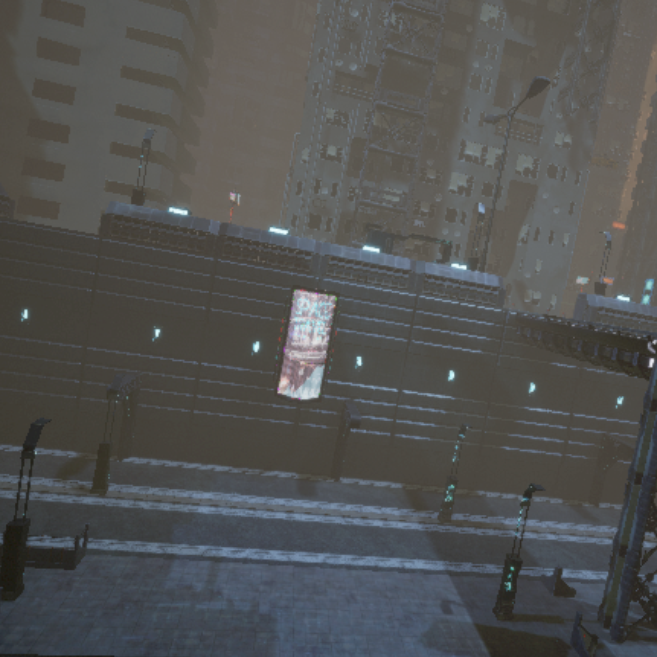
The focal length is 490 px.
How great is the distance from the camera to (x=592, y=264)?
71475 mm

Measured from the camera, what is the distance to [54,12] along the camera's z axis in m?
40.1

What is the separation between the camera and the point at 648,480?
17.3m

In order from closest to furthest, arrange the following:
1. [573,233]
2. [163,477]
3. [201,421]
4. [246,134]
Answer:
[163,477]
[201,421]
[573,233]
[246,134]

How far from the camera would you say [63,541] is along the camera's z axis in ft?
62.2

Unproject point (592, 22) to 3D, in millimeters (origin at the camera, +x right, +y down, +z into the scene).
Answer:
(23244, -26984, 39863)

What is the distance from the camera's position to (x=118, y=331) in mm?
28823

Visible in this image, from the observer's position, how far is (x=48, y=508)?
23024 mm

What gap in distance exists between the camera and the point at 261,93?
2835 inches

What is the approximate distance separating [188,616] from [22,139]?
126 ft

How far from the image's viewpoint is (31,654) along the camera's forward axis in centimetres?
1515

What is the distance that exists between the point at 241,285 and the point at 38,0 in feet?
98.0

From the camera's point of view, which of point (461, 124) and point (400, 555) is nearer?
point (400, 555)

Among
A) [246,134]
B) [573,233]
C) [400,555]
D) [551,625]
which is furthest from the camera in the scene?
[246,134]

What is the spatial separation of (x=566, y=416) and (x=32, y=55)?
156ft

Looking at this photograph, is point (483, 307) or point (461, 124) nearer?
point (483, 307)

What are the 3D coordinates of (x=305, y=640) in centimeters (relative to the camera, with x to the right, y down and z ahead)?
(-65, 1036, 1660)

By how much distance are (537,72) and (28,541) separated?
177ft

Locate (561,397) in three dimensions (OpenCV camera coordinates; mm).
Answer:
(15727, 4589, 31116)

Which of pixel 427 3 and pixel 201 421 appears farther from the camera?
pixel 427 3

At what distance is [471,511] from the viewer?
2807cm

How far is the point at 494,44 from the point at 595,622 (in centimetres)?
4421

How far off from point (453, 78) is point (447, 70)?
2.74ft
